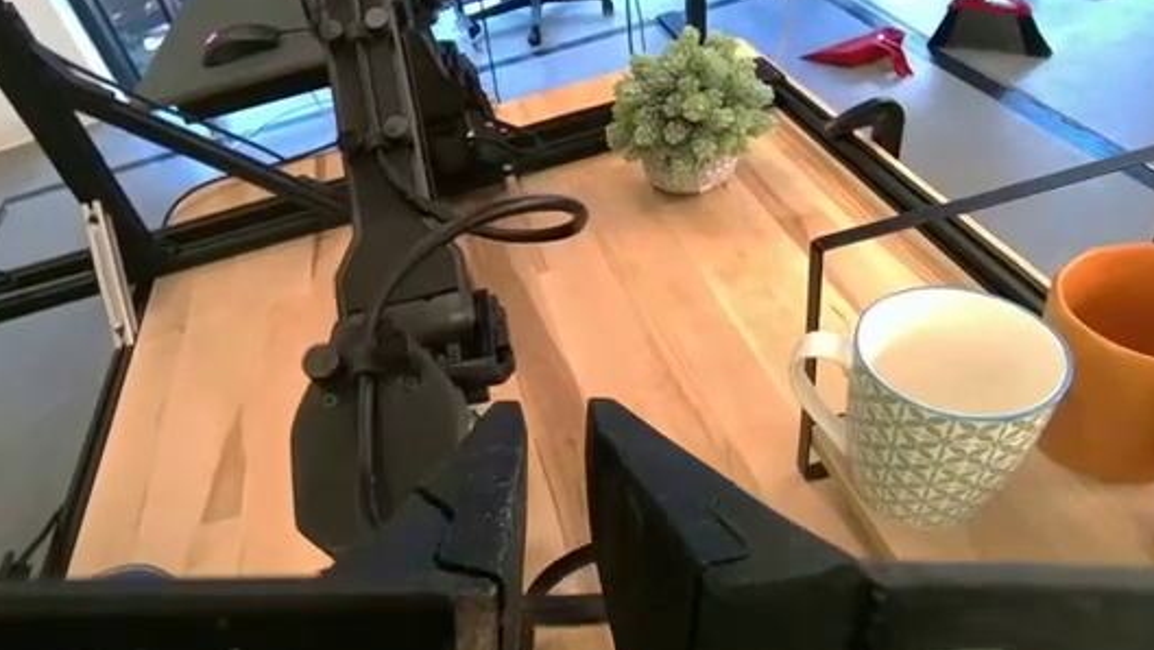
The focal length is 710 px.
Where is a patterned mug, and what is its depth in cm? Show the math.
Pixel: (958, 363)
Edges: (846, 453), (1045, 323)
Size in the image = √((1045 − 846)² + (453 − 323)²) = 238 px
Actual size ≈ 11.0 cm
Depth = focal length × actual size ÷ size in the image = 710 × 11.0 ÷ 238 = 32.8 cm
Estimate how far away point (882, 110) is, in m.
0.681
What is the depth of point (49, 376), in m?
2.110
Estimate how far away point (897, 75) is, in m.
2.356
